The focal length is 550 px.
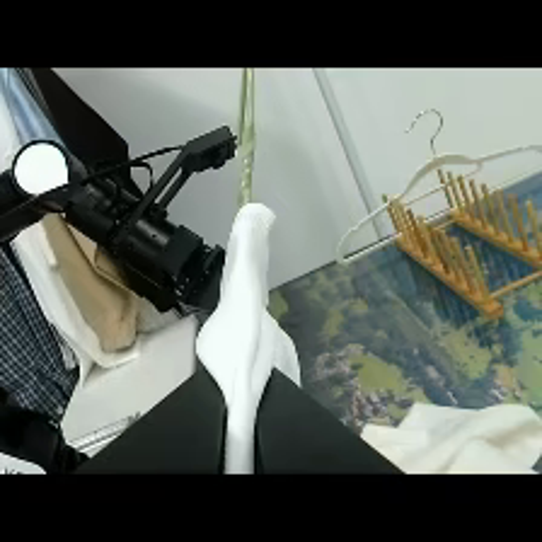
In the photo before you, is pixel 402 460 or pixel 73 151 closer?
pixel 402 460

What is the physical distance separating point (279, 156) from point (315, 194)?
0.414ft

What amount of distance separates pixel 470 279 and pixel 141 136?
811mm

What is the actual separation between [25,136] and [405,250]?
2.815 ft

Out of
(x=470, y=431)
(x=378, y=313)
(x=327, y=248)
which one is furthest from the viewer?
(x=327, y=248)

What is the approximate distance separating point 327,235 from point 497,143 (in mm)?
419

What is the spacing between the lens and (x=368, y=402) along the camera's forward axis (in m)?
0.78

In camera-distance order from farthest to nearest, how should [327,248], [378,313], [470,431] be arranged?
[327,248]
[378,313]
[470,431]

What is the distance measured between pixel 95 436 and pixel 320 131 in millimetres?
823

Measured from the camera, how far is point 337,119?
1243 millimetres

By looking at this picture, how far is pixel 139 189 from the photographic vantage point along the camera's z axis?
52.97 inches

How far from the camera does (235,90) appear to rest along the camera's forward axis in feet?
4.07

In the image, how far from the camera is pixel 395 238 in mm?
1228

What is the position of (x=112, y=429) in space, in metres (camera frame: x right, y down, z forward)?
(-0.244, 0.261, 1.093)

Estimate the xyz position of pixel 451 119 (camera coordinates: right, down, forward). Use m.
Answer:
(0.472, -0.390, 1.221)

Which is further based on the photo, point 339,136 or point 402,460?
point 339,136

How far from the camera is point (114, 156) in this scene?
1.30 m

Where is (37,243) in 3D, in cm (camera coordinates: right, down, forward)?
(-48.3, -13.2, 134.9)

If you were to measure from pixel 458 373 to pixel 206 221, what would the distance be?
2.581ft

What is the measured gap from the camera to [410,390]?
0.76 m

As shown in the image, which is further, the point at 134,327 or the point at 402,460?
the point at 134,327

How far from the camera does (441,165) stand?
121.3cm

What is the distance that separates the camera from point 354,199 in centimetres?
131.7
